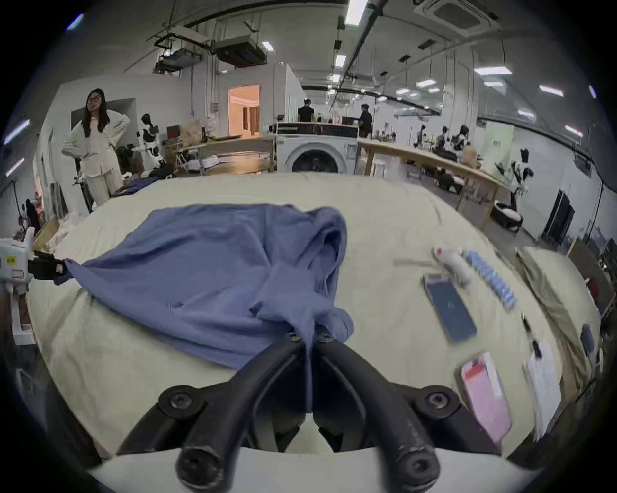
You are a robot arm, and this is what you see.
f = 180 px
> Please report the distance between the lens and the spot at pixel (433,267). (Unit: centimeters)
about 33 cm
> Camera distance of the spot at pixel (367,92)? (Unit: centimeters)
about 518 cm
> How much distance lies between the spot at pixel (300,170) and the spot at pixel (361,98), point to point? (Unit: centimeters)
about 696 cm
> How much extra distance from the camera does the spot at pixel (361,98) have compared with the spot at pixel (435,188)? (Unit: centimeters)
about 230 cm
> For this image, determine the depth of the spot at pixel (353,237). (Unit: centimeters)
about 41 cm
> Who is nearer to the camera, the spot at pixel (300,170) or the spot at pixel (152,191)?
the spot at pixel (152,191)
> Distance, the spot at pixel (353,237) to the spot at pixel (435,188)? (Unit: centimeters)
about 392 cm
